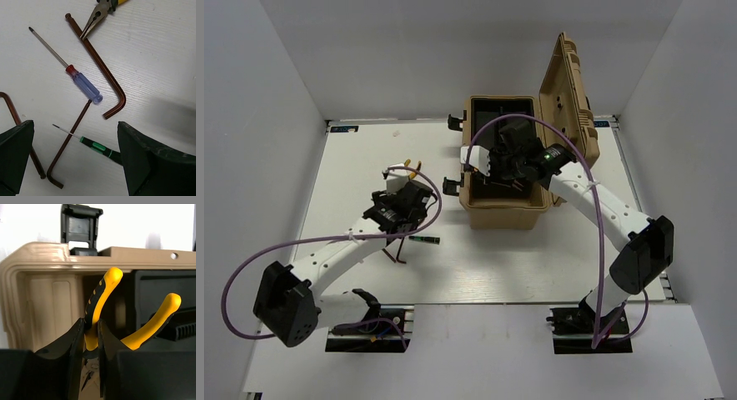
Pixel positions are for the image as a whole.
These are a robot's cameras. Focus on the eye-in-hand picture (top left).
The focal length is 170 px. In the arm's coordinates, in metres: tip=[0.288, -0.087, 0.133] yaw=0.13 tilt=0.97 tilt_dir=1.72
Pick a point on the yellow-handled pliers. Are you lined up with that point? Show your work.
Yellow-handled pliers: at (96, 18)
Going straight down, the gripper lands at: (80, 122)
Gap right in the picture ≈ 0.025 m
Gap up in the picture ≈ 0.162 m
Picture right, in the arm's axes = (cos(yaw), sin(yaw)) = (cos(0.13), sin(0.13)) = (0.992, 0.130)
Picture up, in the arm's axes = (-sin(yaw), cos(yaw)) = (-0.130, 0.992)
Move = gap right × picture right + gap up × picture up = 0.025 × (0.992, 0.130) + 0.162 × (-0.130, 0.992) = (0.004, 0.164) m
Goal = tip + move = (0.288, -0.087) + (0.004, 0.164) = (0.292, 0.077) m
Length of the move = √(0.004² + 0.164²) = 0.164 m
Lined up (within 0.02 m)? 0.164 ≥ 0.02, so no
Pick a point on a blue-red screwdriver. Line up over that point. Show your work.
Blue-red screwdriver: at (83, 82)
Going straight down, the gripper lands at: (80, 122)
Gap right in the picture ≈ 0.005 m
Gap up in the picture ≈ 0.062 m
Picture right, in the arm's axes = (cos(yaw), sin(yaw)) = (cos(0.13), sin(0.13)) = (0.992, 0.130)
Picture up, in the arm's axes = (-sin(yaw), cos(yaw)) = (-0.130, 0.992)
Move = gap right × picture right + gap up × picture up = 0.005 × (0.992, 0.130) + 0.062 × (-0.130, 0.992) = (-0.003, 0.062) m
Goal = tip + move = (0.288, -0.087) + (-0.003, 0.062) = (0.285, -0.025) m
Length of the move = √((-0.003)² + 0.062²) = 0.062 m
Lined up to begin with (within 0.02 m)? 0.062 ≥ 0.02, so no
